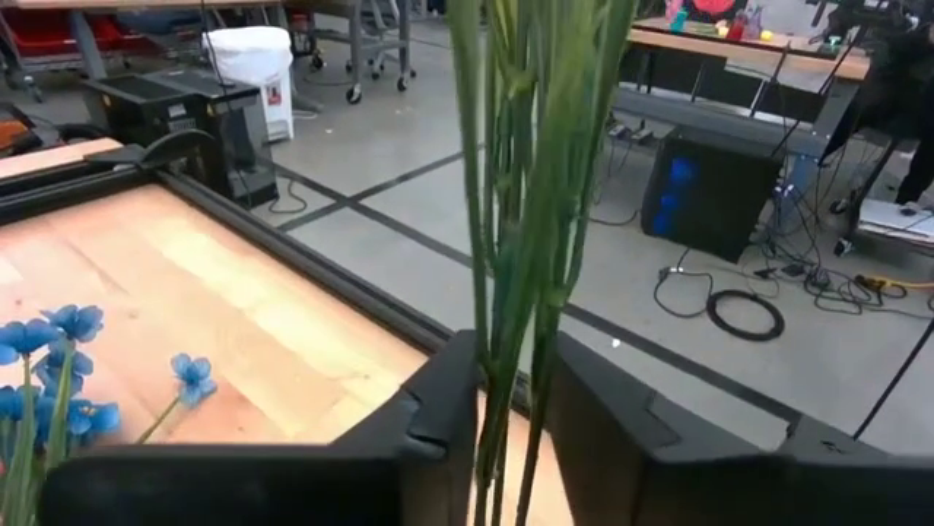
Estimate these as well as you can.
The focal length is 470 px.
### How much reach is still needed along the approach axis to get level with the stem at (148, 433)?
14.3 cm

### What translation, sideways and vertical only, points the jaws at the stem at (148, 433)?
21.4 cm to the left and 14.7 cm down

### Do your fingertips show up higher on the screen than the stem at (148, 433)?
yes

